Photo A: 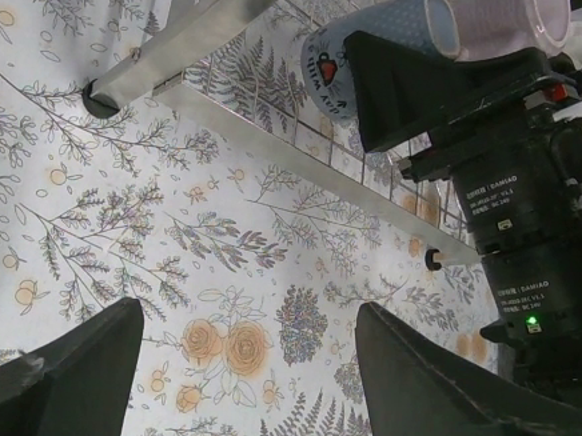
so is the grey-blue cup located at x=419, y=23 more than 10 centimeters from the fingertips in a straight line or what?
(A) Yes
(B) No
(A)
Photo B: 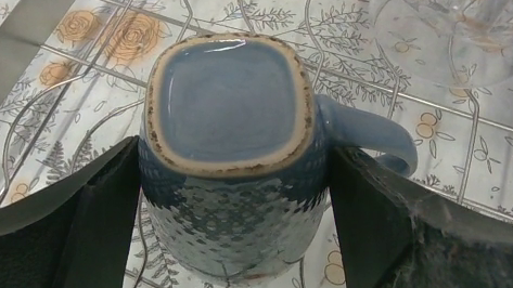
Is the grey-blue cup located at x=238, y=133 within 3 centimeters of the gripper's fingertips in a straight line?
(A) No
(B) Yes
(A)
